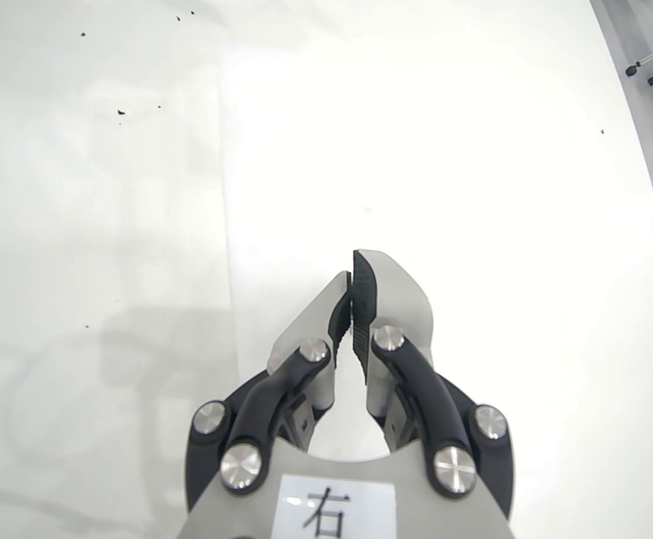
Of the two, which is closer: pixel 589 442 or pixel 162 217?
pixel 162 217

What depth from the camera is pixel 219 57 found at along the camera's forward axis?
18.6 cm

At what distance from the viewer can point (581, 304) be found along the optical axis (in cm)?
21.3

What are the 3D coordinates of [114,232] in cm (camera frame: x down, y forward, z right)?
(-2.1, 15.8, -11.8)

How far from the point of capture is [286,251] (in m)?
0.18

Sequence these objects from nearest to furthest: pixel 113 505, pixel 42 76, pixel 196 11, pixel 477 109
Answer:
pixel 113 505
pixel 42 76
pixel 196 11
pixel 477 109

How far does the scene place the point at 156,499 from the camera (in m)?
0.14

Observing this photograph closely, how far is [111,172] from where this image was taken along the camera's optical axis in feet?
0.54

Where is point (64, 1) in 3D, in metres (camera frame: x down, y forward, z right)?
(-0.181, 0.170, -0.178)

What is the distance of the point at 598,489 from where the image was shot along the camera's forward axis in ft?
0.63

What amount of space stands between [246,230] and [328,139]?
83 millimetres

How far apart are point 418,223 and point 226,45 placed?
17.9 centimetres

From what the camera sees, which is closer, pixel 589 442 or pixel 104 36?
pixel 104 36

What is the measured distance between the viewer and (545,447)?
0.19 meters

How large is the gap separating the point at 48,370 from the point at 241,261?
4.57 inches

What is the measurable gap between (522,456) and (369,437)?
0.372ft

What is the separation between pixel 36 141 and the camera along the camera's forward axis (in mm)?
156

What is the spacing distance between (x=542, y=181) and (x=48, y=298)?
34.8 cm

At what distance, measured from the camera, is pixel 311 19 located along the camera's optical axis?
20.4cm

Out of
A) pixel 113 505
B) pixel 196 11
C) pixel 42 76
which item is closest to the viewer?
pixel 113 505

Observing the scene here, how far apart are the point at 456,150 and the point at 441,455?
0.690 feet

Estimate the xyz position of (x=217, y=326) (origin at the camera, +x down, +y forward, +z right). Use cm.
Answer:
(3.2, 16.2, -6.1)

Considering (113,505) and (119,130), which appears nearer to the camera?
(113,505)
